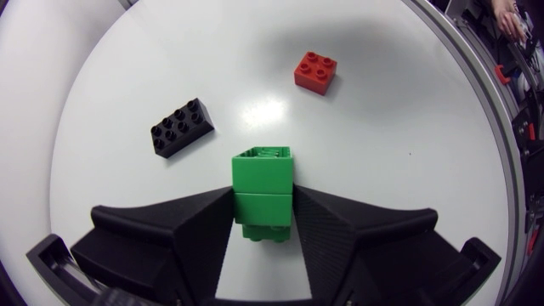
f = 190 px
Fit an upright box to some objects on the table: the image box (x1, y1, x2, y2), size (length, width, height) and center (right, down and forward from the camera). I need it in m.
red toy brick: [294, 52, 337, 95]; [0.033, 0.033, 0.022]; [0.043, -0.073, 0.168] m
black toy brick: [150, 99, 214, 158]; [0.064, 0.034, 0.023]; [-0.087, -0.022, 0.174] m

